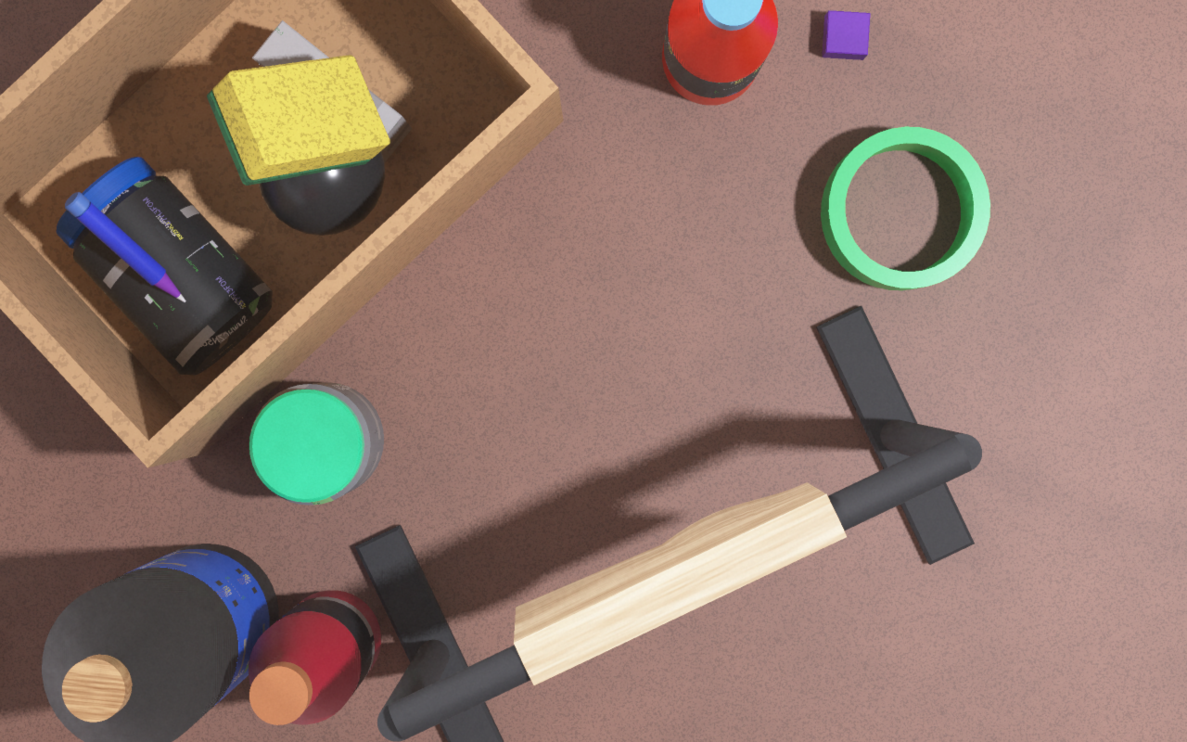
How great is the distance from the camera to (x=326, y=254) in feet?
4.53

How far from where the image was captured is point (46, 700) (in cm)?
138.4

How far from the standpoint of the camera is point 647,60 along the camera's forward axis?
138.1 centimetres

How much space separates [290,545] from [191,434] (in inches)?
6.41

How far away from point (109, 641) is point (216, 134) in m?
0.39

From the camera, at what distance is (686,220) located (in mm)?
1381

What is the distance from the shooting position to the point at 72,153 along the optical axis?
1.38 meters

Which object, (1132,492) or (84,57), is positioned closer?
(84,57)

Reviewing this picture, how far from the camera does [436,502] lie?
1383 millimetres

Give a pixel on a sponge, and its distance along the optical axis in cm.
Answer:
(298, 119), 120.4 cm

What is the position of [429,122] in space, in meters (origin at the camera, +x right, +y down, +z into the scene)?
(-0.100, -0.151, 1.378)

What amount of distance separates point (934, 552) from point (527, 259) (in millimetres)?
305

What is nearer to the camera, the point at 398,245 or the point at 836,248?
the point at 398,245

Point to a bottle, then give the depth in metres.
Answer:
[312,658], 1.205 metres

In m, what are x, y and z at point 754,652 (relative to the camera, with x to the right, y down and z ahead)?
(0.098, 0.172, 1.383)

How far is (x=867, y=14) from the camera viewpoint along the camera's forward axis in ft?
4.45

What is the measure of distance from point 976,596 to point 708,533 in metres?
0.29

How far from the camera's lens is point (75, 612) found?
1.14 m
